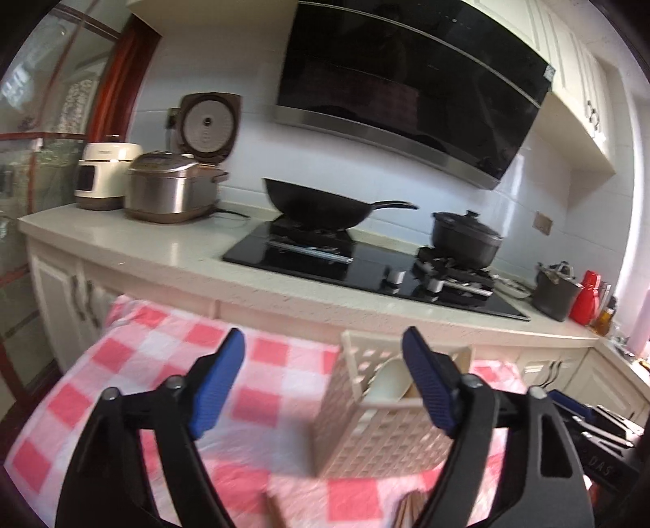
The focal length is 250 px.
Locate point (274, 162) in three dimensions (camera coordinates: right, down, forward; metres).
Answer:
(-0.183, -0.388, 0.862)

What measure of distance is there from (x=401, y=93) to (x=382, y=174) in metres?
0.330

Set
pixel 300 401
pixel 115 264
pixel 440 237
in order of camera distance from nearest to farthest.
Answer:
pixel 300 401 → pixel 115 264 → pixel 440 237

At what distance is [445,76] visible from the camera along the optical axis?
1.803 ft

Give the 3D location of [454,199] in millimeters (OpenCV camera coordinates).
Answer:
(547, -286, 926)

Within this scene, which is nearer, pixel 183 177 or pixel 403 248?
pixel 183 177

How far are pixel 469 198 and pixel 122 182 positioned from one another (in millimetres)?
1315

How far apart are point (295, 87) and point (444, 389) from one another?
849 millimetres

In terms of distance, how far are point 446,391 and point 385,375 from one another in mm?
161

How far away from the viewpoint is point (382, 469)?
181 mm

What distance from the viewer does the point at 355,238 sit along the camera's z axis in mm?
913

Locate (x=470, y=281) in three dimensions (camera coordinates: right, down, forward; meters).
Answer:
(0.420, 0.041, 0.636)

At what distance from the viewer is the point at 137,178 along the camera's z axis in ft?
1.586

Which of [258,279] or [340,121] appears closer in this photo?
[258,279]

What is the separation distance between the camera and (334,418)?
17.8cm

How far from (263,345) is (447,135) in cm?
85.0

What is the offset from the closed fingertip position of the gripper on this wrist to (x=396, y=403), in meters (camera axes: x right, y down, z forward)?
(0.046, 0.052, 0.009)

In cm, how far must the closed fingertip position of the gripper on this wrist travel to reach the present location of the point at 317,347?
30.3

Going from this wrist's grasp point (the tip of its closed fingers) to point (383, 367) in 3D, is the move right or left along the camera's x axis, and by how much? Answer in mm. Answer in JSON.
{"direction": "right", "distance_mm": 56}

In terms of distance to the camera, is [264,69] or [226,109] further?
[264,69]

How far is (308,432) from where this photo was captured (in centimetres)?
24.5

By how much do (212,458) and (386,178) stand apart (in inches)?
37.68

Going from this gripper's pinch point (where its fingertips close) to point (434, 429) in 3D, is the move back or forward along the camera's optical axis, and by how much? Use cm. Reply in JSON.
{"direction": "forward", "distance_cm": 2.8}

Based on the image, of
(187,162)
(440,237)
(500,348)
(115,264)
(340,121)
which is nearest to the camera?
(115,264)

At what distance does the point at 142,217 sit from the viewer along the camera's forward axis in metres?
0.536

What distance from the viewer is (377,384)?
215 mm

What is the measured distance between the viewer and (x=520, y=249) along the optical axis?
1.011 m
